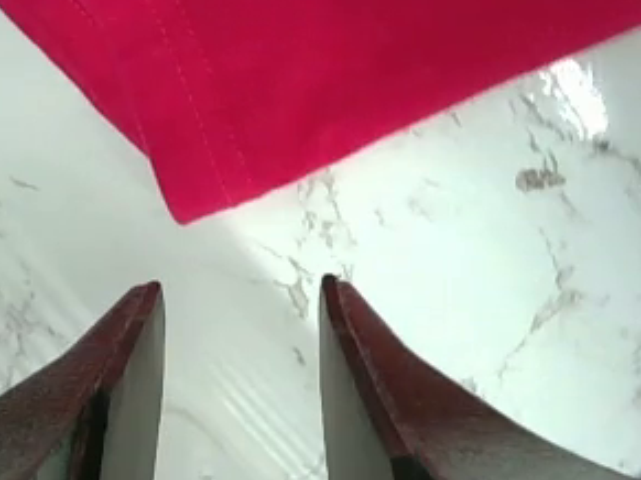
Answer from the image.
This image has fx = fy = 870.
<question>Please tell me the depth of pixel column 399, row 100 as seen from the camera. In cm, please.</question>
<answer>The depth is 19.7 cm.</answer>
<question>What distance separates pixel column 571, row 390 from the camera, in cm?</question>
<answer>About 23.7 cm from the camera.</answer>
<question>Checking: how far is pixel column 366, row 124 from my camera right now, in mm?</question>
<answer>Roughly 203 mm from the viewpoint.</answer>
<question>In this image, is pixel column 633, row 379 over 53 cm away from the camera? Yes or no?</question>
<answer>no</answer>
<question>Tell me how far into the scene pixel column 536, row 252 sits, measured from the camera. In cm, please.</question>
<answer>Roughly 21.5 cm from the viewpoint.</answer>
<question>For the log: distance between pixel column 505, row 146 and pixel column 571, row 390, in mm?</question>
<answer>My estimate is 75 mm.</answer>
